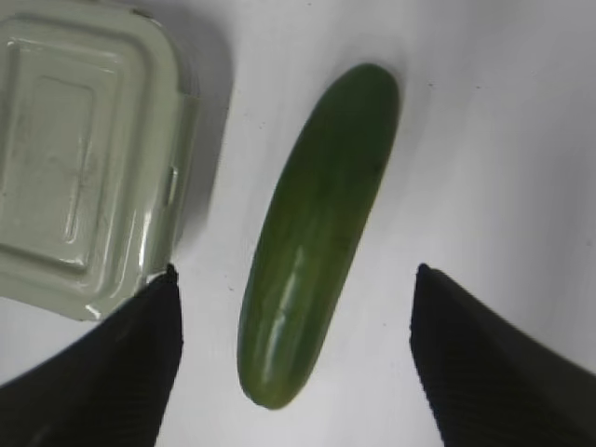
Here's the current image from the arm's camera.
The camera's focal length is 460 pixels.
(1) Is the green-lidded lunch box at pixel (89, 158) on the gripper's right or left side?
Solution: left
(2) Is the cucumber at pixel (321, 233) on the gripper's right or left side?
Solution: right
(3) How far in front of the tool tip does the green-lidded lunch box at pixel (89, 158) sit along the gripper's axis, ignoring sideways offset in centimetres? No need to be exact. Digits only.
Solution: 11
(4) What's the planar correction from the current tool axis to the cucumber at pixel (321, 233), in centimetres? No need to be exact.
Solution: 1 right / 3 down
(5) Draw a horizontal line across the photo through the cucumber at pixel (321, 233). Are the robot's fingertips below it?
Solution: yes
